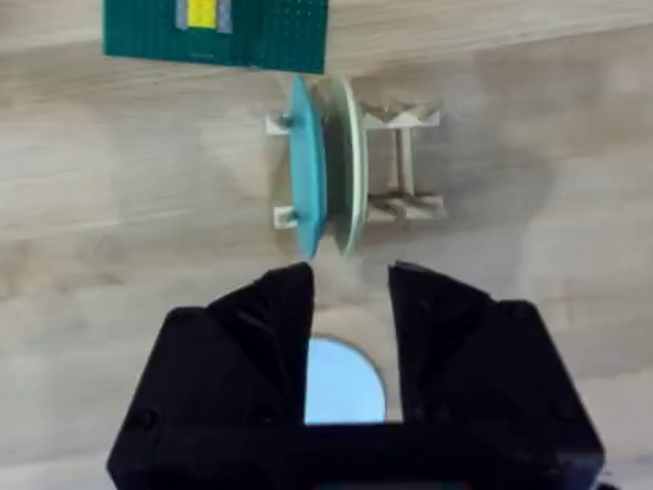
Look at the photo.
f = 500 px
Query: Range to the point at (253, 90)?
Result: It's roughly 14.6 in from the lens.
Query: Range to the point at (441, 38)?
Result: It's roughly 14.3 in from the lens.
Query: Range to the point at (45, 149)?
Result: It's roughly 14.9 in from the lens.
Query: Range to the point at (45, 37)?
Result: It's roughly 14.5 in from the lens.
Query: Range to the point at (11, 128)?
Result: It's roughly 14.9 in from the lens.
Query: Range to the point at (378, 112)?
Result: It's roughly 14.3 in from the lens.
